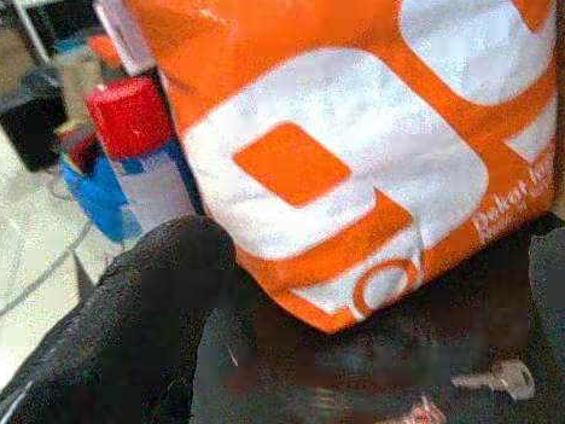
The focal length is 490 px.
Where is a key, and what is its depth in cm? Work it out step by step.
Location: (510, 377)
Endpoints: (452, 380), (533, 380)
Size in pixels = 533 - 452 = 81 px
Actual size ~ 5.1 cm
Distance from the camera = focal length * actual size / size in pixels = 490 * 5.1 / 81 = 30.9 cm
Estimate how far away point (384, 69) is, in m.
0.294
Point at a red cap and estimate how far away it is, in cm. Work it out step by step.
Location: (126, 108)
Endpoints: (116, 81), (143, 154)
Size in pixels = sqrt((143 - 116)**2 + (154 - 81)**2) = 78 px
Actual size ~ 6.4 cm
Distance from the camera = focal length * actual size / size in pixels = 490 * 6.4 / 78 = 40.2 cm
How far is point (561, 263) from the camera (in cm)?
8.9
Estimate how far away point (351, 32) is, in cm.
27.8
